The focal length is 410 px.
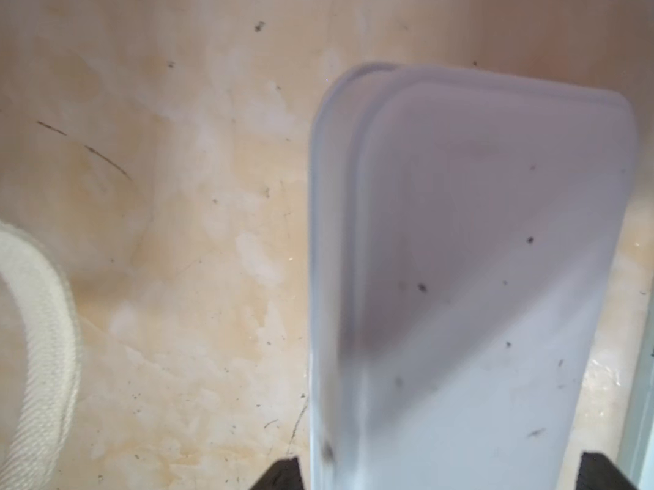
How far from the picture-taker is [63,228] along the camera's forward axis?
227mm

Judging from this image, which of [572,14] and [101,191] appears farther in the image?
[101,191]

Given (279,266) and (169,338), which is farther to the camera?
(169,338)

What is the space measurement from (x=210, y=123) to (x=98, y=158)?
0.058 m

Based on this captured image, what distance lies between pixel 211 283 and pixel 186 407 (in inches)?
2.85

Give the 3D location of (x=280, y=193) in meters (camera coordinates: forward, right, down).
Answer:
(0.173, -0.016, -0.019)

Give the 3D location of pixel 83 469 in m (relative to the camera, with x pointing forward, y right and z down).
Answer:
(0.285, -0.137, 0.125)

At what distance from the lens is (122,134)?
196 millimetres

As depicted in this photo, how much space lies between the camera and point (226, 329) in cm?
20.5

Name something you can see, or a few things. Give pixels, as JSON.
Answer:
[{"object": "pale pencil case", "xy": [472, 249]}]

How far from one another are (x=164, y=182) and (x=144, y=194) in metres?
0.012

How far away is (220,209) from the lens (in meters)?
0.187

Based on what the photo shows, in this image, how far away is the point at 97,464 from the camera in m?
0.278

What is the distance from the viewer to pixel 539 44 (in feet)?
0.386

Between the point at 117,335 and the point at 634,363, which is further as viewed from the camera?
the point at 117,335

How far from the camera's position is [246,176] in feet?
0.580

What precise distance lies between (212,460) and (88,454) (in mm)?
84

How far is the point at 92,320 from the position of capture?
0.239m
